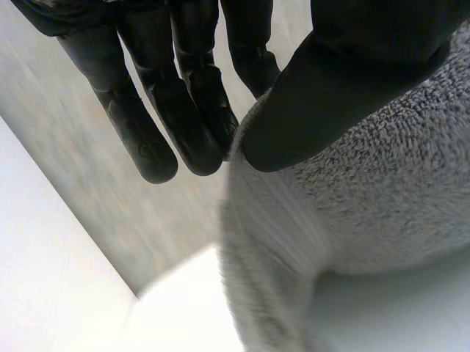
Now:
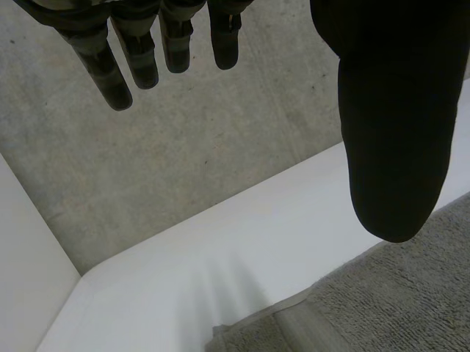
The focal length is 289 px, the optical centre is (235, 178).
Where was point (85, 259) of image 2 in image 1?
[138, 281]
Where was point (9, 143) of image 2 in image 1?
[67, 187]
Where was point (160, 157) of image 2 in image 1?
[193, 184]
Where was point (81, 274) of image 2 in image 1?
[136, 295]
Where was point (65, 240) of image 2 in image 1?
[120, 265]
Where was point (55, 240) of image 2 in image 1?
[112, 266]
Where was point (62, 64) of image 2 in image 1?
[103, 115]
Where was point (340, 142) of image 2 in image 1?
hidden
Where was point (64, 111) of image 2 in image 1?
[108, 154]
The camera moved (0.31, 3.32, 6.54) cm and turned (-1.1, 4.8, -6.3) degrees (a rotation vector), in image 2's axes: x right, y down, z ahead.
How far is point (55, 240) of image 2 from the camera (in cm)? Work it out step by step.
Match in image 1: (112, 266)
Lens distortion: small
With the camera's turn undone = (112, 266) rotated by (1.1, -4.8, 6.3) degrees = (74, 248)
Shift in x = 74 − 55 = 19 px
Pixels from centre = 74 − 235 = -161 px
Depth = (focal length × move right − pixels from centre × move ahead) ÷ shift = (289 × 0.31 − (-161) × 6.54) ÷ 19 = (89.59 − (-1052.94)) ÷ 19 = 1142.53 ÷ 19 = 60.1 cm
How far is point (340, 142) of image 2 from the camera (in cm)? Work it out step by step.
Match in image 1: hidden, so can't triangulate
Depth by eye ≈ 72.4 cm
